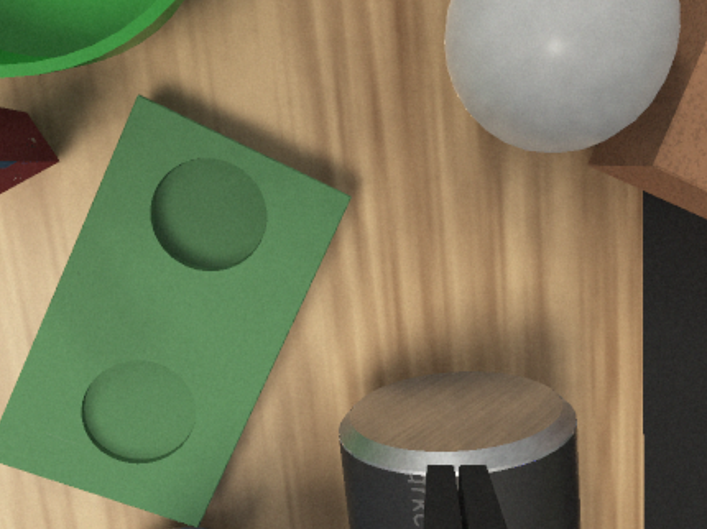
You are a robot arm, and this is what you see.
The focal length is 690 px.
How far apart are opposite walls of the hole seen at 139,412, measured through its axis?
Approximately 0.035 meters.

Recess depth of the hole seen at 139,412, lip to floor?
Approximately 0.003 meters.

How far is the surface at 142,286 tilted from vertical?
Approximately 90 degrees.

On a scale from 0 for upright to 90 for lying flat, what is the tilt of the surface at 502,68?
Approximately 39 degrees.

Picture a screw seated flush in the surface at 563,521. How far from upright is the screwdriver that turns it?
Approximately 37 degrees.

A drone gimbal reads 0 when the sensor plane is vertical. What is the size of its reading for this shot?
Approximately 79 degrees.

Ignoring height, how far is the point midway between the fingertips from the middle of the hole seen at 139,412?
Approximately 0.076 meters.

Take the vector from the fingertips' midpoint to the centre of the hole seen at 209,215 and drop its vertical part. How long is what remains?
Approximately 0.063 meters.

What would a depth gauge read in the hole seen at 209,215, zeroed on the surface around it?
Approximately 0.007 meters.

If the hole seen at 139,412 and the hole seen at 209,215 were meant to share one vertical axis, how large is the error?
Approximately 0.067 meters.

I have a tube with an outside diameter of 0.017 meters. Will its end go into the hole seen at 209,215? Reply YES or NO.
YES.

